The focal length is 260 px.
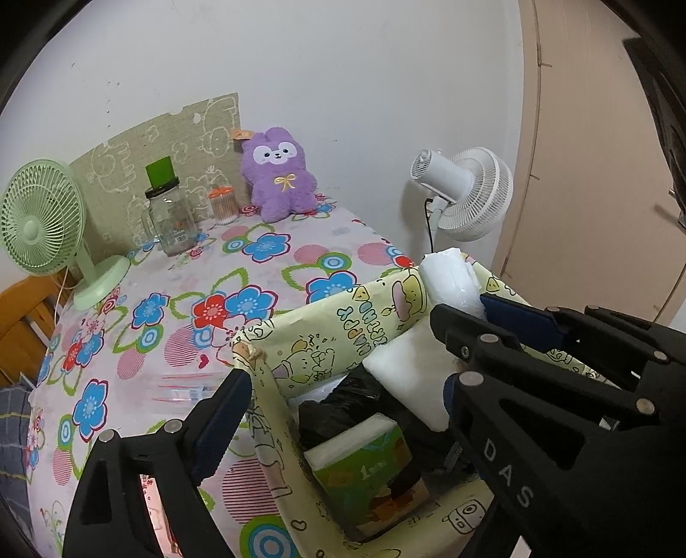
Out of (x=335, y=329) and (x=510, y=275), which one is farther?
(x=510, y=275)

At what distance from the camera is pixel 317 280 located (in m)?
0.346

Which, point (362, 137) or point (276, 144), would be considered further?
point (362, 137)

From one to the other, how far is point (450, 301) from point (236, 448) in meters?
0.202

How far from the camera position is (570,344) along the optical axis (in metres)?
0.085

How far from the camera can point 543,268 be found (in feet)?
2.975

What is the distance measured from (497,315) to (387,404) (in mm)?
93

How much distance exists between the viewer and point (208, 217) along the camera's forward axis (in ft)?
1.808

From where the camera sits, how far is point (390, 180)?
720 millimetres

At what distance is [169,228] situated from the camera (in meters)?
0.392

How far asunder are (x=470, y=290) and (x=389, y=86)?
691 millimetres

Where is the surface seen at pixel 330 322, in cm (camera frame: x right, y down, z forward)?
(-1.0, 1.5, 17.5)

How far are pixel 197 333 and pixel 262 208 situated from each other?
0.294 m

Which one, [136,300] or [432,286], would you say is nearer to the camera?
[432,286]

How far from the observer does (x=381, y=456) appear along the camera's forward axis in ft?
0.406

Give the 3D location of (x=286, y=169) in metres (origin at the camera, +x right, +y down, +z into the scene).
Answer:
(-0.116, -0.254, 0.463)

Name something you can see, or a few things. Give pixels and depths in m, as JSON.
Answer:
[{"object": "yellow box", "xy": [300, 344], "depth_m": 0.175}]

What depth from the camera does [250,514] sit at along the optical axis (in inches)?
5.63
